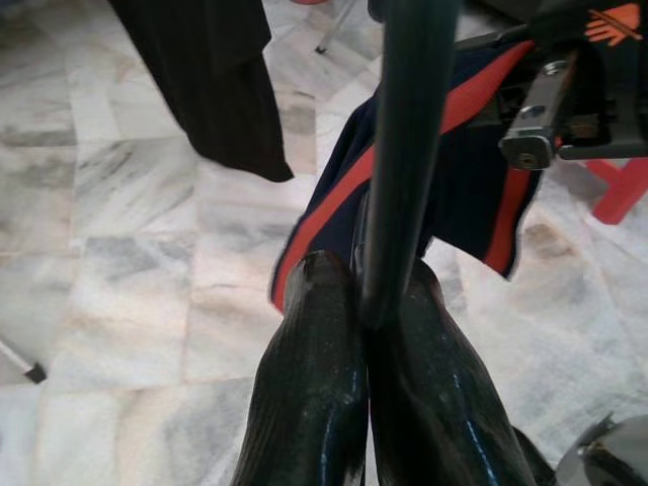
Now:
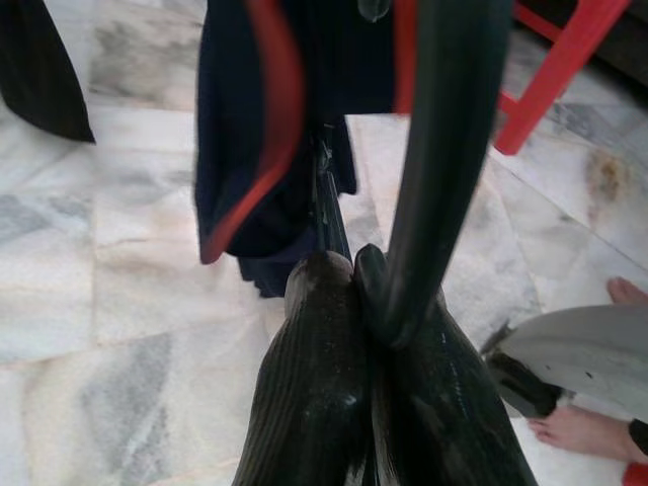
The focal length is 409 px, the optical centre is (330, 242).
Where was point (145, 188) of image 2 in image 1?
[239, 238]
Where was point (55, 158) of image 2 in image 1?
[169, 206]
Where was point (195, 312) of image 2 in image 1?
hidden
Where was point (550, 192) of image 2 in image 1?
out of view
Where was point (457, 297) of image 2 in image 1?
[547, 374]
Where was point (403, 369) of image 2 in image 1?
on the gripper
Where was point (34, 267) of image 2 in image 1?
[141, 303]
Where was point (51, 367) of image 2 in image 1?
[143, 397]
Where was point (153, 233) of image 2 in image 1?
[243, 280]
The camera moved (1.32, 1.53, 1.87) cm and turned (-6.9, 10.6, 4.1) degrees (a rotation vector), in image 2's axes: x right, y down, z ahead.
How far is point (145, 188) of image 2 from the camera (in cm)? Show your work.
Match in image 1: (239, 238)
Lens distortion: small
Corrected for the turn = (239, 238) rotated by (6.9, -10.6, -4.1) degrees = (152, 196)
Disparity in y = 196 - 188 = 8 px, too small to triangulate
Depth by eye ~ 84.9 cm
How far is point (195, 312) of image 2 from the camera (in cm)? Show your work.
Match in image 1: hidden, so can't triangulate
Depth by eye ~ 76.1 cm
